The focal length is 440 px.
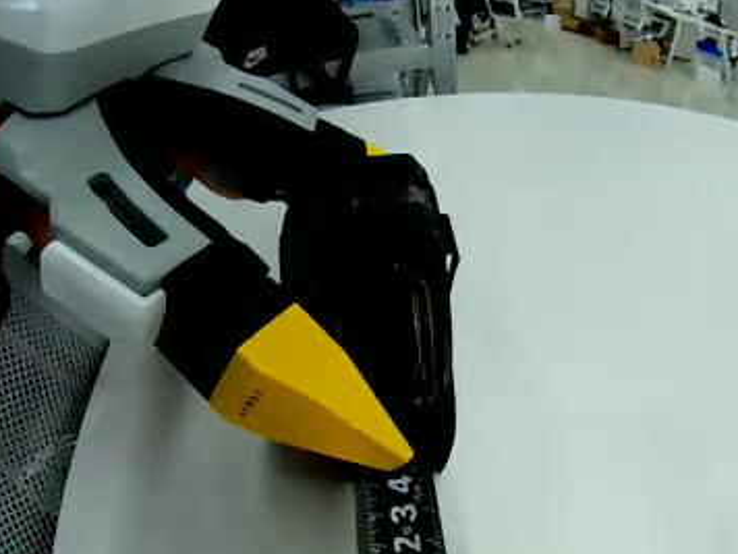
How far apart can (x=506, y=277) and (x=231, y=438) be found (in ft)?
0.488

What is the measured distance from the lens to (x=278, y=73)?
0.965m

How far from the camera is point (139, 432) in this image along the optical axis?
175mm

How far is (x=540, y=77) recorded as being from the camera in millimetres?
2662

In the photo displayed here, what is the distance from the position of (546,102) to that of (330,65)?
68.8 centimetres

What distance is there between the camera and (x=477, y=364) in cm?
17.2

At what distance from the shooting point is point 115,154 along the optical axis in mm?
108

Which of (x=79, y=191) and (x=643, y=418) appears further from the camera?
(x=643, y=418)

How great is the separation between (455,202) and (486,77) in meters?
2.868

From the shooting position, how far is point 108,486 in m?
0.155

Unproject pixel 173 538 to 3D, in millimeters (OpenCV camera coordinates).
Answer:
(-79, 95, 135)

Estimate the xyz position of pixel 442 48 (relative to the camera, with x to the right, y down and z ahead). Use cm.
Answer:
(14.7, -51.6, 87.8)

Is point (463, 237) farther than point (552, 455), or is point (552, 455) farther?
point (463, 237)

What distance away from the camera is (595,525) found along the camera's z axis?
0.114 m

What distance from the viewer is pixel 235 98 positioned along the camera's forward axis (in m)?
0.156

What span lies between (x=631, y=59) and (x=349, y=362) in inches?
166.35

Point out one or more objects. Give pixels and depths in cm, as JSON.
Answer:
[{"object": "blade", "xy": [405, 544], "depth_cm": 10.0}, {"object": "case", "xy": [378, 299], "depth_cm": 12.2}]
